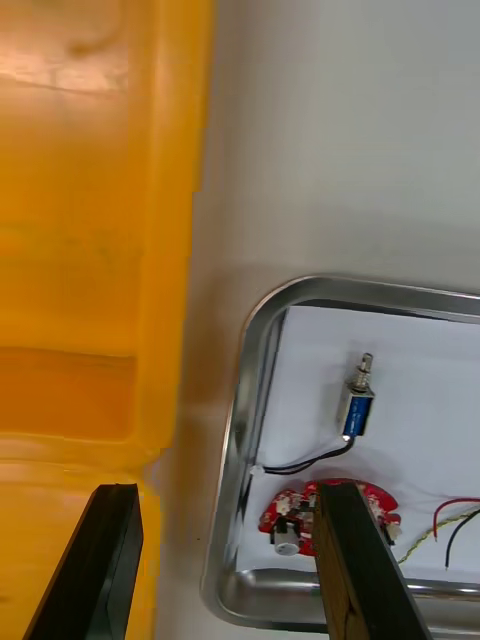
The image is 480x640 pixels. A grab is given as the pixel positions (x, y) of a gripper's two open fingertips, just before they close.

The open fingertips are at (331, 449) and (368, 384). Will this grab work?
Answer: No

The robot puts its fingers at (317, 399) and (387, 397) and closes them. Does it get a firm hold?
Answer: Yes

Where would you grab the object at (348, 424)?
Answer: [[321, 401], [381, 404]]

